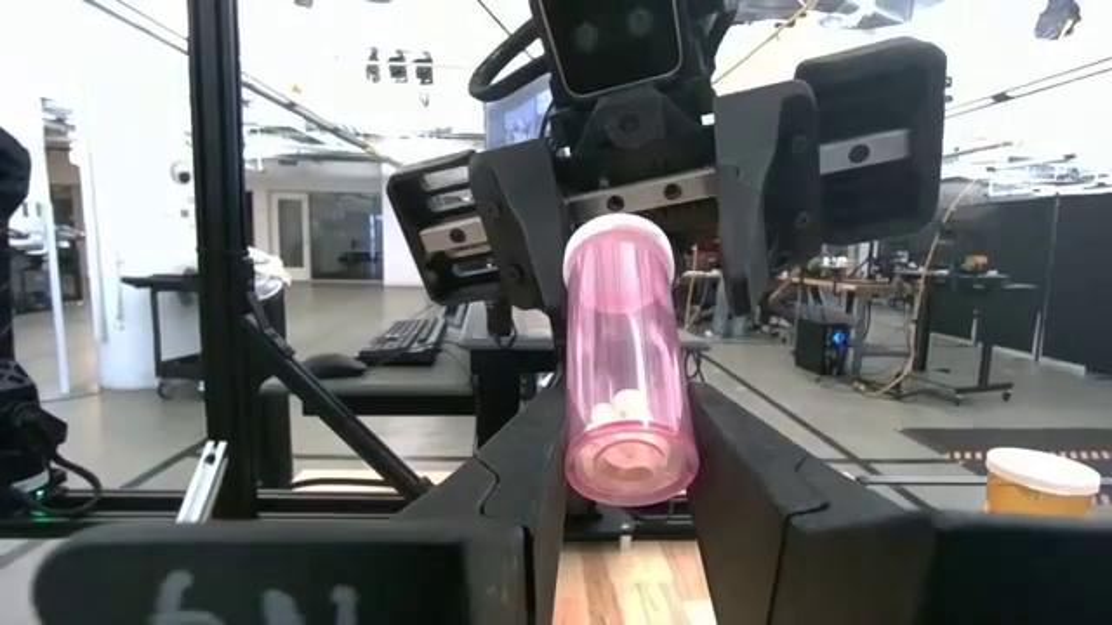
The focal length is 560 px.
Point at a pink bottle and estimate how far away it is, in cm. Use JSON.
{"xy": [631, 467], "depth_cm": 9.3}
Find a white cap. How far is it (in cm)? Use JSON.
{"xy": [1045, 471], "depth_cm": 28.7}
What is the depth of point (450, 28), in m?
4.53
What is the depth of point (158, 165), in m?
3.69
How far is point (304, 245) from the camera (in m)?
4.95
